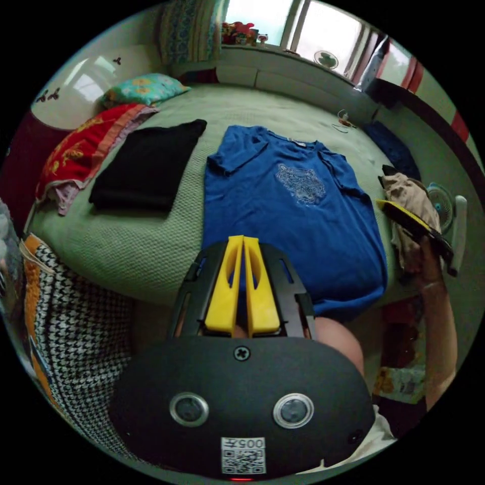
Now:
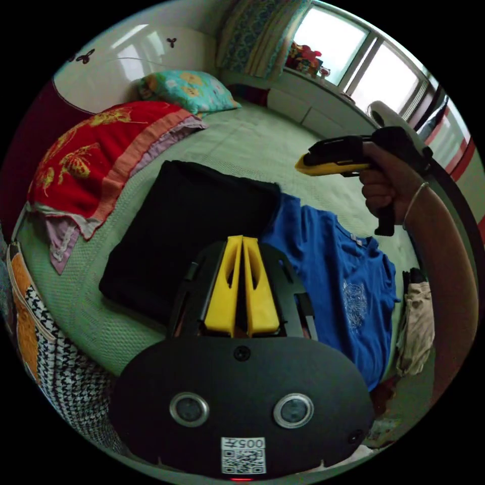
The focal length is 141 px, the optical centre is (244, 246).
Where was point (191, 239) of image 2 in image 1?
[143, 159]
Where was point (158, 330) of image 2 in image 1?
[121, 216]
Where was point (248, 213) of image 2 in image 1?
[181, 137]
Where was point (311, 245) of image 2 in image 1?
[234, 143]
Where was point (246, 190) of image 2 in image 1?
[181, 128]
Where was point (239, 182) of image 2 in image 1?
[177, 127]
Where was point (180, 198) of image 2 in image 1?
[138, 145]
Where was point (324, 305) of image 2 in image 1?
[255, 177]
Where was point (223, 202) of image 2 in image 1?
[165, 138]
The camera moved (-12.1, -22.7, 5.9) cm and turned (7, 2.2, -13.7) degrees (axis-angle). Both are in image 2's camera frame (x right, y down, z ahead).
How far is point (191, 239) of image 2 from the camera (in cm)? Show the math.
In image 1: (143, 159)
Lens distortion: too large to triangulate
Depth by eye ≈ 21.9 cm
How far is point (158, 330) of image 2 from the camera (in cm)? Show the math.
In image 1: (121, 216)
Lens distortion: too large to triangulate
Depth by eye ≈ 17.2 cm
